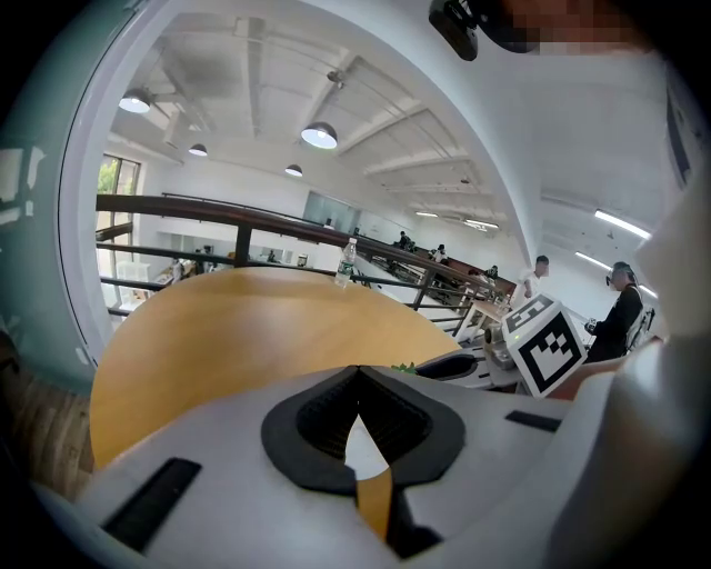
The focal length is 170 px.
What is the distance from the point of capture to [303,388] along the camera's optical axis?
0.070m

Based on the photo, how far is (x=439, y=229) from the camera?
20.049 ft

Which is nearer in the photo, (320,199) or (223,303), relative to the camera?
(223,303)

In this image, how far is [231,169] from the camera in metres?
4.034

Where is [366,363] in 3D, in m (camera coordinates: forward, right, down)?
(0.357, 0.022, 0.183)

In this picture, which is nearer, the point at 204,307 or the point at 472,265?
the point at 204,307

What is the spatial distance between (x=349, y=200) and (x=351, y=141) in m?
2.349

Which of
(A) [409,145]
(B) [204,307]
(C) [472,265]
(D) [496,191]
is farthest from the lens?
(C) [472,265]

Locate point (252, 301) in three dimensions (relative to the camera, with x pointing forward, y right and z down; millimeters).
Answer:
(437, -298, 53)

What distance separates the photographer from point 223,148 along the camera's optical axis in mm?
3562

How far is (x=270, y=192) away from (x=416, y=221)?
6201mm

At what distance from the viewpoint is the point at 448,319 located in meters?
1.873

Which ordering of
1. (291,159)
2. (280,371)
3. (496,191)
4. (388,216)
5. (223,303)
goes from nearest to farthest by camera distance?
(280,371) → (223,303) → (496,191) → (291,159) → (388,216)

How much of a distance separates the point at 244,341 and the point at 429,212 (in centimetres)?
707.4

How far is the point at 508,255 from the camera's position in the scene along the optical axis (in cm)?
461.4

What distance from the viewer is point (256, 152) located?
162.04 inches

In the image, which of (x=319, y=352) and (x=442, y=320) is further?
(x=442, y=320)

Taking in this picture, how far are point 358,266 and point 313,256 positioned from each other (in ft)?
5.427

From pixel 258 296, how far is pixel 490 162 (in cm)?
217.0

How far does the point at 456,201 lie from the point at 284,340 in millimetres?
6552

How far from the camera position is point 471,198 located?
4303 mm

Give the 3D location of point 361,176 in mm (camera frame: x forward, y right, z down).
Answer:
(5955, 206, -4227)

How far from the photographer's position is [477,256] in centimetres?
527.6
